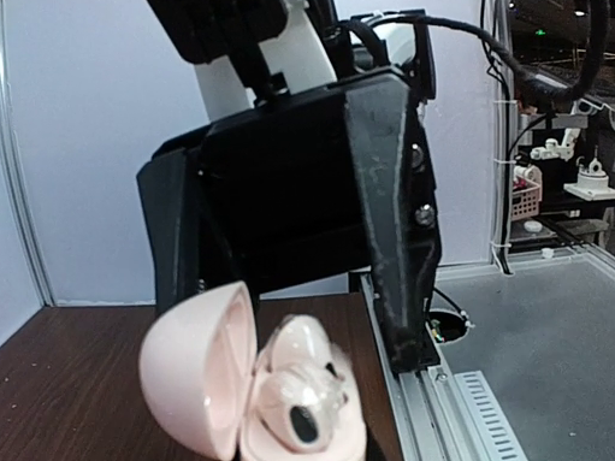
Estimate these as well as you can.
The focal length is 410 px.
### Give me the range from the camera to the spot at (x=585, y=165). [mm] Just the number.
1096

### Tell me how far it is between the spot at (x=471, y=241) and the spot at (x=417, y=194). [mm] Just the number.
716

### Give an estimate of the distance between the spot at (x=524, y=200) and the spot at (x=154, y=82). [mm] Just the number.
925

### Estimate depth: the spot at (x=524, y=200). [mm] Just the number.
967

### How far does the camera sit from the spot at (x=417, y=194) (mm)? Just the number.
130

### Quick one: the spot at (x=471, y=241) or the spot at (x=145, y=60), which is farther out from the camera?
spot at (x=471, y=241)

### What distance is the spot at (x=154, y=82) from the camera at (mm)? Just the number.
690

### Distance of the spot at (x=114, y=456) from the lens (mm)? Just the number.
387

